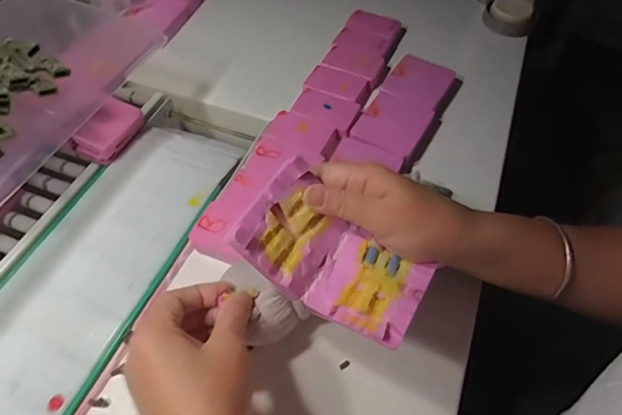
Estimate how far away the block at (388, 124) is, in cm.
48.8
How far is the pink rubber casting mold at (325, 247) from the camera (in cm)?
28.9
